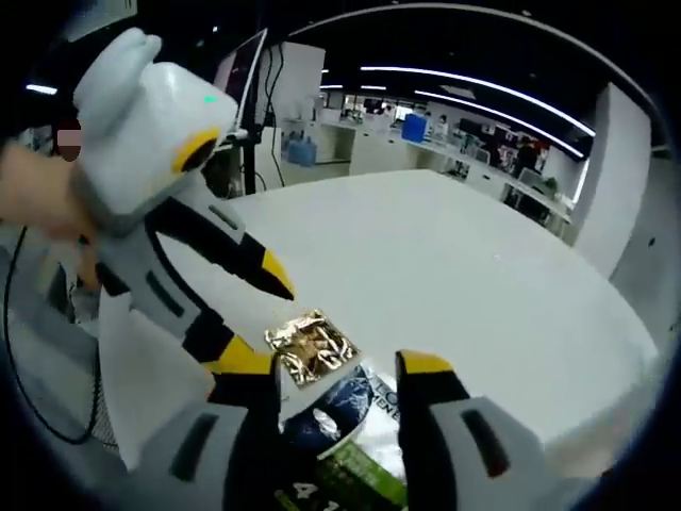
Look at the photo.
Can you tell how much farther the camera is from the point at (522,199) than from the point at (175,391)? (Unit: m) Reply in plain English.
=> That's about 1.94 meters.
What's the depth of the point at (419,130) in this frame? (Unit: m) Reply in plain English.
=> 2.32 meters, roughly.
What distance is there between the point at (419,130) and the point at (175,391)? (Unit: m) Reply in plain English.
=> Roughly 2.97 meters.
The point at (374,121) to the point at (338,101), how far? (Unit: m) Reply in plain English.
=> approx 3.08 meters
